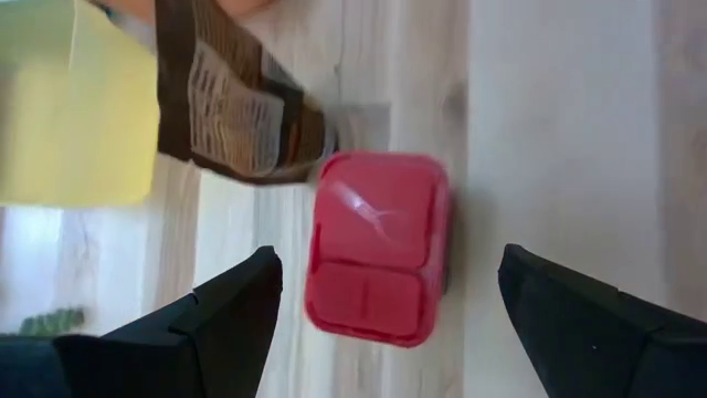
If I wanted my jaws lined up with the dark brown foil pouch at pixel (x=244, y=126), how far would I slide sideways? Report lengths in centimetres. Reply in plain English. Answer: The left/right gap between the gripper fingers and the dark brown foil pouch at pixel (x=244, y=126) measures 6.1 centimetres to the left.
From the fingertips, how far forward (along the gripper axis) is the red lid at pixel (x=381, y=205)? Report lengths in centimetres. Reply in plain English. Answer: The forward distance from the fingertips along the tool axis to the red lid at pixel (x=381, y=205) is 2.0 centimetres.
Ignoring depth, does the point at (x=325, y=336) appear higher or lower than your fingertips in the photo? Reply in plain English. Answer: In the photo, the point at (x=325, y=336) appears lower than the fingertips.
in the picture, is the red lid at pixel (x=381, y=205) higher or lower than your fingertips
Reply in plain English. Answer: In the picture, the red lid at pixel (x=381, y=205) appears higher than the fingertips.
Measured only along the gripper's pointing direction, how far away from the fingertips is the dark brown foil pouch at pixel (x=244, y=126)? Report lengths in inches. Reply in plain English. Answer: To be level with the dark brown foil pouch at pixel (x=244, y=126), the gripper must still advance 2.6 inches.
